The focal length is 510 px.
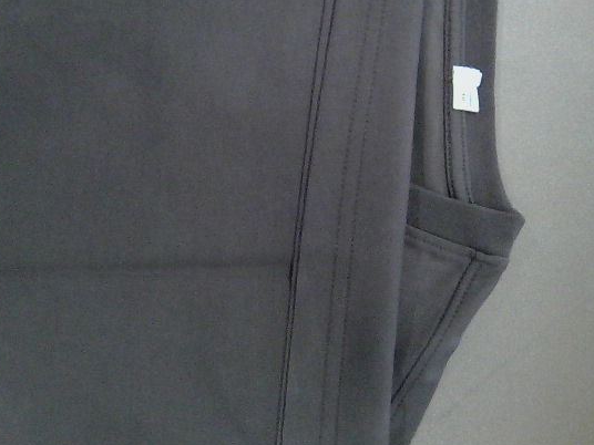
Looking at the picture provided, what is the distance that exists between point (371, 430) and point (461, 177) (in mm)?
108

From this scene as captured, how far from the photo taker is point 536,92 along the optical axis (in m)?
0.223

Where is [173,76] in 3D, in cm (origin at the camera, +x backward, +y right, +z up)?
(-20.5, -5.0, 5.9)

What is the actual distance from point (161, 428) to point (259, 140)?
11.8 cm

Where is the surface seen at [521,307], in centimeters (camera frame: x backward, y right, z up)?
(-21.5, 9.3, -3.5)

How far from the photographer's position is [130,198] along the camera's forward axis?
19.9cm

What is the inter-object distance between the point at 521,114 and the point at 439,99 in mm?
37

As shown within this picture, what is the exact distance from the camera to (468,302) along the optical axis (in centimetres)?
21.1

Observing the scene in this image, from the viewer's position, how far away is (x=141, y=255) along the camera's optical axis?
0.198m

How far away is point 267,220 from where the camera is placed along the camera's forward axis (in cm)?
20.5

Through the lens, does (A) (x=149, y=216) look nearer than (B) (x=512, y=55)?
Yes

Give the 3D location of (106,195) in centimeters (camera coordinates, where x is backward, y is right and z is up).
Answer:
(-19.8, -7.4, 1.1)

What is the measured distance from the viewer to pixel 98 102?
0.658ft

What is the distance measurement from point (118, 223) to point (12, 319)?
0.052 metres

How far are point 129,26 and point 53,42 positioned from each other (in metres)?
0.030

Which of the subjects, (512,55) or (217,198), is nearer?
(217,198)

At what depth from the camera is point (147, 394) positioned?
0.195m

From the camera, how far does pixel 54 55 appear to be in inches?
7.88

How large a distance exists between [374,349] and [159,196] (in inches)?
4.10

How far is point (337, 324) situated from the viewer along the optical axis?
204mm
